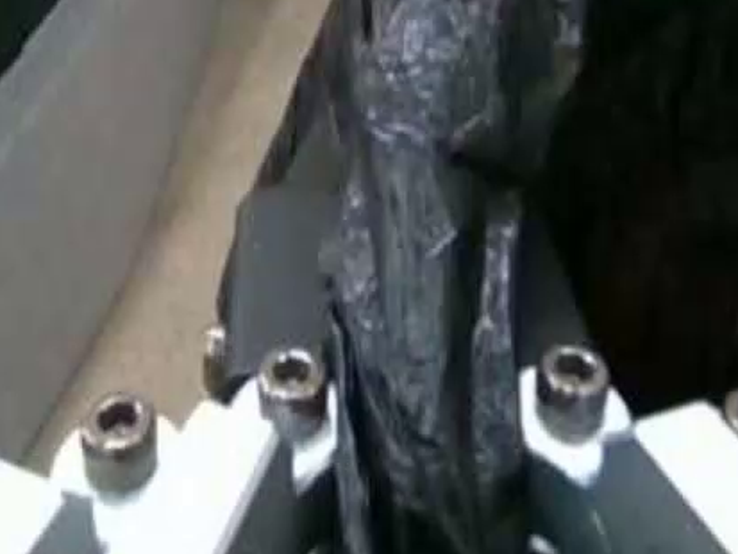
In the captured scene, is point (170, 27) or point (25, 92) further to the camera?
point (170, 27)

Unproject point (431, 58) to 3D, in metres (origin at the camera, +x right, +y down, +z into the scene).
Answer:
(0.007, -0.020, 0.105)

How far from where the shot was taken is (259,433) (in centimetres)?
9.0

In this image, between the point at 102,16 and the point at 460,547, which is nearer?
the point at 460,547

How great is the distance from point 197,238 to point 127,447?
0.713m

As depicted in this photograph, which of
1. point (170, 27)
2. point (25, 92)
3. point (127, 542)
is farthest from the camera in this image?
point (170, 27)

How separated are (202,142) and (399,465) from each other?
2.685ft

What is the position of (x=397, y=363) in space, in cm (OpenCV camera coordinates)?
(0.3, 0.7, 9.8)

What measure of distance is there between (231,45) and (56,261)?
40.1 centimetres

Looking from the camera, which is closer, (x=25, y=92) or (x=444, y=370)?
(x=444, y=370)

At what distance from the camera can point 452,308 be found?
9.9cm

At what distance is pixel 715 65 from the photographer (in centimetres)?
18.8

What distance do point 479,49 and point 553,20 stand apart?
1.2 centimetres

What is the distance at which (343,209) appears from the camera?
0.107 metres

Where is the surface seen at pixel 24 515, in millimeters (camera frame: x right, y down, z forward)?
(-33, 17, 82)

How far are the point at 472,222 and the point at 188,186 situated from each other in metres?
0.766

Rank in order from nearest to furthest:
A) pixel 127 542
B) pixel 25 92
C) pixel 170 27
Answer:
pixel 127 542 < pixel 25 92 < pixel 170 27

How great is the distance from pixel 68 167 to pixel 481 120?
617mm

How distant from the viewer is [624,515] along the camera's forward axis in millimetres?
90

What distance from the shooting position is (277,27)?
1002 mm

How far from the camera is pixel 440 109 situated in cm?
10.3

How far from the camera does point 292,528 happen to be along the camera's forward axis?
0.095 m

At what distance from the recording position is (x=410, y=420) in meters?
0.096
